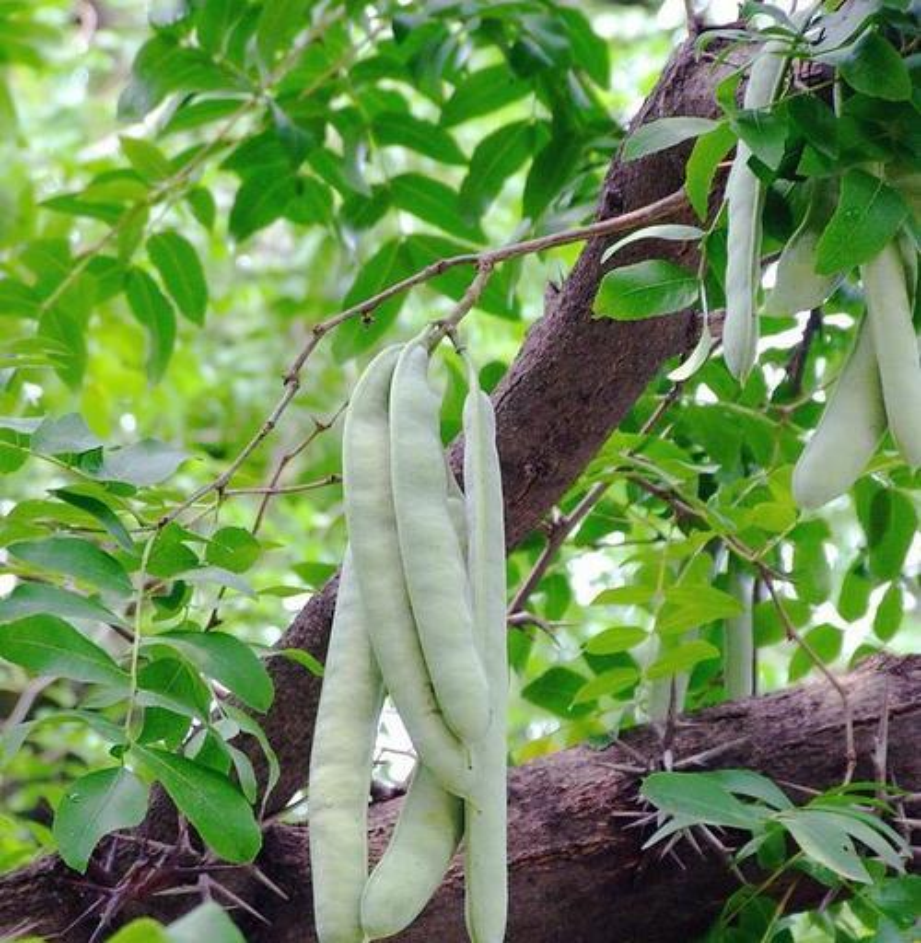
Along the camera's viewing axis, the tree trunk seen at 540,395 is 130 cm out.
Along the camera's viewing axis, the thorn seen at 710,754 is 134 cm out.
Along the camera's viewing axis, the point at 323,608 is 132 cm out.
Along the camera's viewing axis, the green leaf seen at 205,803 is 111 cm out.
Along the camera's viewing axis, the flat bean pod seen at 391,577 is 102 cm out.
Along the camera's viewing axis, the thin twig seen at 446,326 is 110 cm out.
